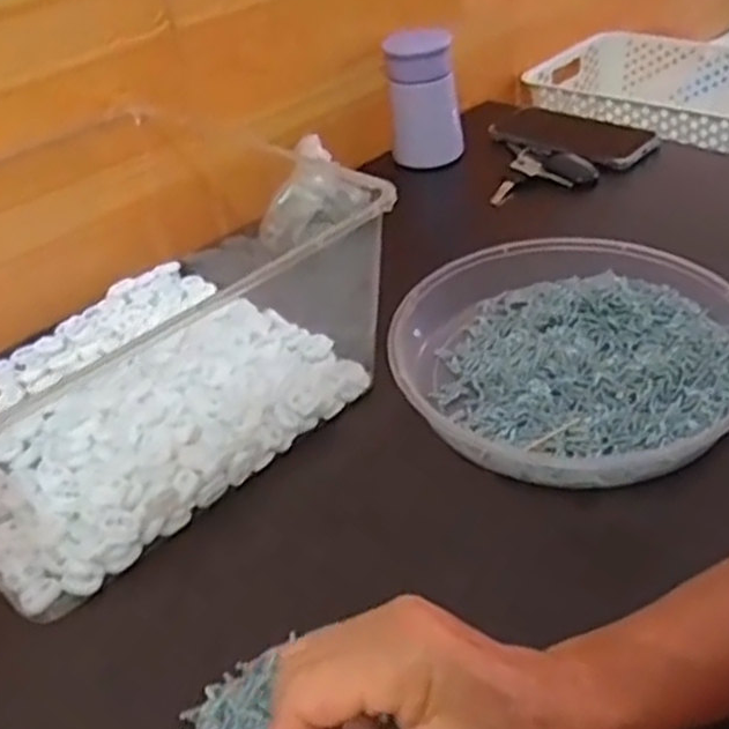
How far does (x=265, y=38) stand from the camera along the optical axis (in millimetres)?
713

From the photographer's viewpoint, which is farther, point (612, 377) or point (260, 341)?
point (260, 341)

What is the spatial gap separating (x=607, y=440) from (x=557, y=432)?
1.17 inches

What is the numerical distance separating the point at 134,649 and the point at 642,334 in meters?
0.370

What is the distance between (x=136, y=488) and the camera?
48.7 cm

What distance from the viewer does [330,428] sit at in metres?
0.554

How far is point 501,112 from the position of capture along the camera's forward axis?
2.942 ft

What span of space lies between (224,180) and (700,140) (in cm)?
50.6

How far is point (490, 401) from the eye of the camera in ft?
1.782

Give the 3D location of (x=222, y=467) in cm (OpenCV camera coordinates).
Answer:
(-8.3, 6.0, 50.4)

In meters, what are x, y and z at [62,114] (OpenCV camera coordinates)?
(-0.231, -0.191, 0.638)

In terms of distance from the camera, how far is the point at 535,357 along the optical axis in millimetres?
557

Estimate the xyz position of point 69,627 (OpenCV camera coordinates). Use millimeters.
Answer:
(-154, 137, 458)

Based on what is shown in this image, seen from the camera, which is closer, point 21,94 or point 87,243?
point 21,94

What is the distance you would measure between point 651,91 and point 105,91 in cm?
76.0

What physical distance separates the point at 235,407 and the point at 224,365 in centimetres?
5.1

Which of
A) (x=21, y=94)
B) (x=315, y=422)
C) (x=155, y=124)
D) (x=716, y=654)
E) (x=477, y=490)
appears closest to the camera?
(x=716, y=654)

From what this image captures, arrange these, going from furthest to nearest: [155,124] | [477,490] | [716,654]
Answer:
[155,124]
[477,490]
[716,654]

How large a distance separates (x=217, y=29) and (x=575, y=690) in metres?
0.577

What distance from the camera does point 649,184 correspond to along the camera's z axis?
30.88 inches

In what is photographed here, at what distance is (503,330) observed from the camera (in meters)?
0.599

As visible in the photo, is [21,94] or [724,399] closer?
[724,399]

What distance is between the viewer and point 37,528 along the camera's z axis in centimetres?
49.4
